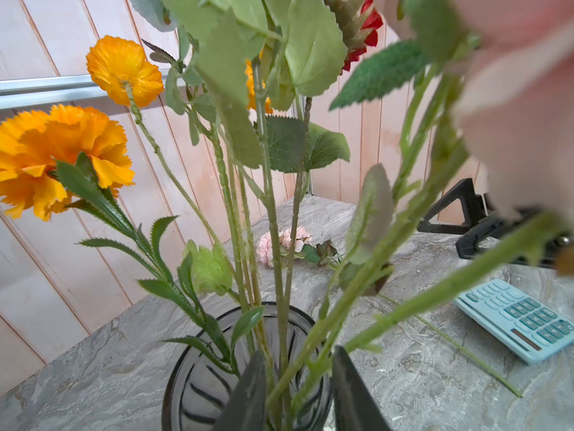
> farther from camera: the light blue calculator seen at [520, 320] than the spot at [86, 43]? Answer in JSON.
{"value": false}
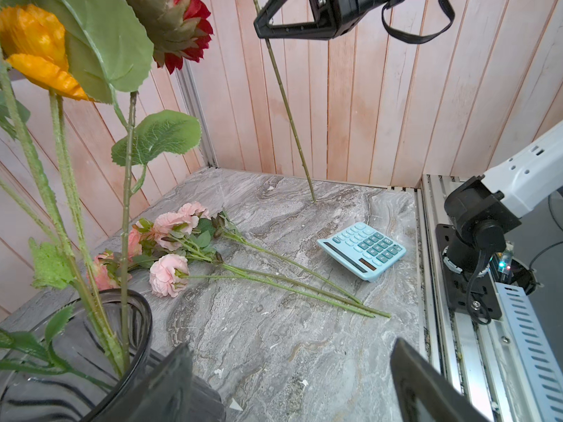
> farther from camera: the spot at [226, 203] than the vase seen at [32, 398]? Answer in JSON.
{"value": true}
